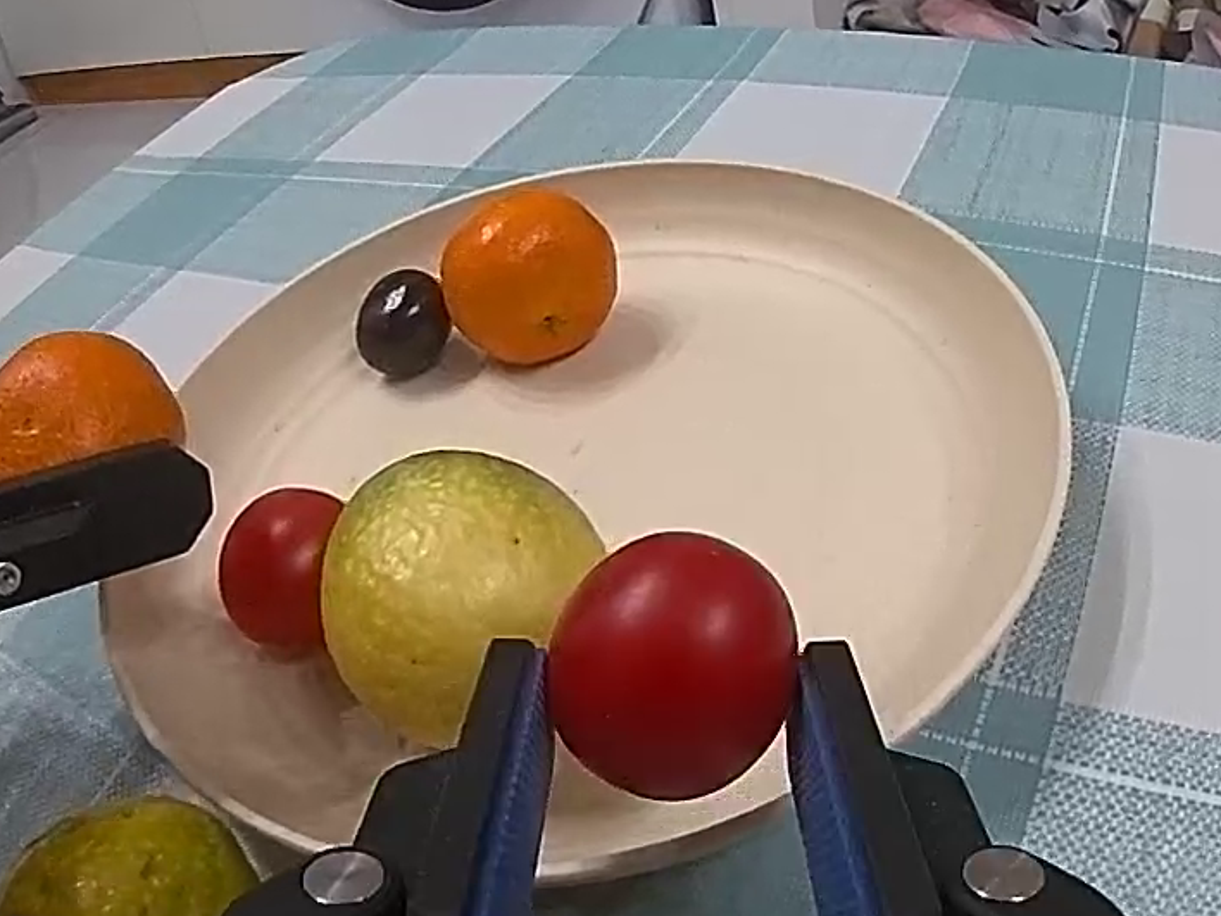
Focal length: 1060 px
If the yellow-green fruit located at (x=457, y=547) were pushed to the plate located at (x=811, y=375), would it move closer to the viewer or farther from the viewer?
farther

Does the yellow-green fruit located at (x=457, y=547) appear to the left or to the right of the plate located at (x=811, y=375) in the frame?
left

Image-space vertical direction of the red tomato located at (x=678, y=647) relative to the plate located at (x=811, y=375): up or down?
down

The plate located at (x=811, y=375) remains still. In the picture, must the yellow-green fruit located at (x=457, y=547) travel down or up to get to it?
up

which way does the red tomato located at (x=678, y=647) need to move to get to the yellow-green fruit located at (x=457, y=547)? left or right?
left

